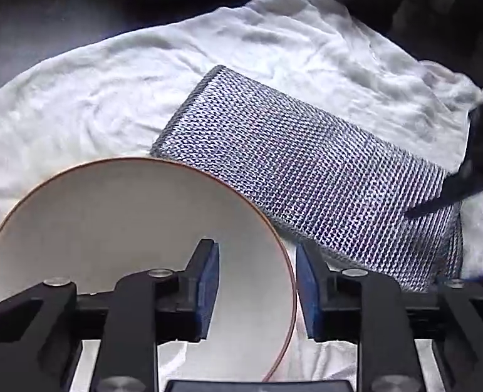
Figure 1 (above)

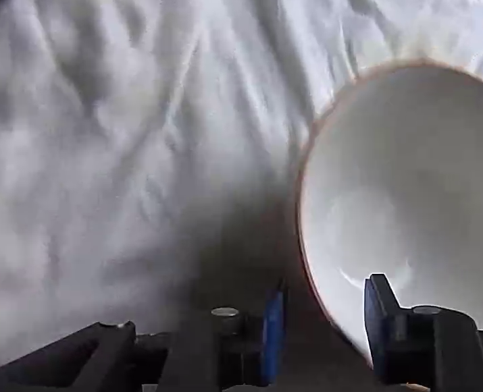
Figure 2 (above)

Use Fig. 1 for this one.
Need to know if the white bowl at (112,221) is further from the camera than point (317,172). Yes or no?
no
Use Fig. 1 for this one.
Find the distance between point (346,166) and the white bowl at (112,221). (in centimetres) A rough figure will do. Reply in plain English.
Straight line: 17 cm.
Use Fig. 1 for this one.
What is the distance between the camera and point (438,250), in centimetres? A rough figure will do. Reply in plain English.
Somewhere near 27 cm.
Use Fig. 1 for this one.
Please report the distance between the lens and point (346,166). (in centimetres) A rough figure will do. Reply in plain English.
Approximately 30 cm.
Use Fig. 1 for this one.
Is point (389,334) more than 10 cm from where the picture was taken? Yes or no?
no
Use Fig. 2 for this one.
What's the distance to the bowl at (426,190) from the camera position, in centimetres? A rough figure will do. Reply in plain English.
Approximately 18 cm.
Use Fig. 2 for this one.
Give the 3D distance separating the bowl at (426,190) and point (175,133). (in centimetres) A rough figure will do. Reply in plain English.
My estimate is 10 cm.
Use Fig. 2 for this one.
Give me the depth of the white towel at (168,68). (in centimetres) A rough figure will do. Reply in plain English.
I'd say 19 cm.
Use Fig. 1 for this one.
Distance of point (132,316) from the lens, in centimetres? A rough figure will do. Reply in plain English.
That's 8 cm.
